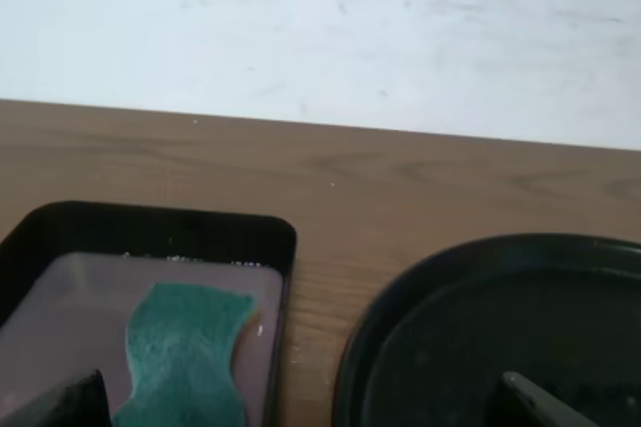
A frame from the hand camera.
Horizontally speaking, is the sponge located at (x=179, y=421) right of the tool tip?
no
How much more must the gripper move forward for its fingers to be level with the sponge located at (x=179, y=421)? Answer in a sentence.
Counting only the direction the gripper points, the sponge located at (x=179, y=421) is ahead of the jaw tips by 103 mm.
